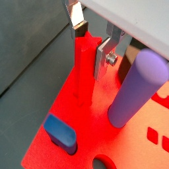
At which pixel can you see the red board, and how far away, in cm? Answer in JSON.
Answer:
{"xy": [86, 142], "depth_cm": 15.5}

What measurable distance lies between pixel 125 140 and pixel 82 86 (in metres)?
0.092

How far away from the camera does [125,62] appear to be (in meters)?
0.186

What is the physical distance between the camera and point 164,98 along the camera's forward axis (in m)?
0.206

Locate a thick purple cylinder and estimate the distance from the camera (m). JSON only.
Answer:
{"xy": [135, 89], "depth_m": 0.103}

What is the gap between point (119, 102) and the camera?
132mm

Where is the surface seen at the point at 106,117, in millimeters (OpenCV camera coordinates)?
(42, 41, 179)

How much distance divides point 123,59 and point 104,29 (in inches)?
8.50

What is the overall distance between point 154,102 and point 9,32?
0.333 m

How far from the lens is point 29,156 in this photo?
0.146 metres

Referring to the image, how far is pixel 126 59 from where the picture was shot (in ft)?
0.569

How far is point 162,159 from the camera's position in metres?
0.155

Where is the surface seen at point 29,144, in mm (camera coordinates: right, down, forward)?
(-100, 85, 194)

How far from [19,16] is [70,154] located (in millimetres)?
268

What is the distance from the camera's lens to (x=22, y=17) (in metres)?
0.258

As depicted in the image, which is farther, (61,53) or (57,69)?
(61,53)

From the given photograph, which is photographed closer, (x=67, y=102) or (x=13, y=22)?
(x=67, y=102)

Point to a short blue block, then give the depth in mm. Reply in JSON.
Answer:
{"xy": [60, 130], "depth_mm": 116}

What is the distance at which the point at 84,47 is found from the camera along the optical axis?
121mm

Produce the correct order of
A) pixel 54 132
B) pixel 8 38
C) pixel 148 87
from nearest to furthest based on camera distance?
pixel 148 87 → pixel 54 132 → pixel 8 38
